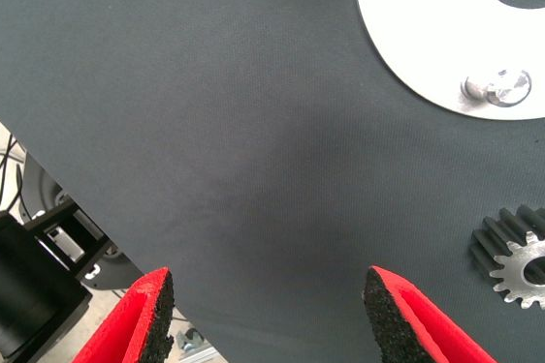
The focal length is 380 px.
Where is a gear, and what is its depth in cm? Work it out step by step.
Pixel: (511, 243)
Edges: (507, 210), (507, 302)
Size in pixels = 302 - 210 = 92 px
Real size ≈ 4.3 cm
Depth = focal length × real size / size in pixels = 380 × 4.3 / 92 = 17.8 cm
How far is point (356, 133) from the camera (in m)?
0.179
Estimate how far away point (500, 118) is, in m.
0.164
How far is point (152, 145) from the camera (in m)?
0.202
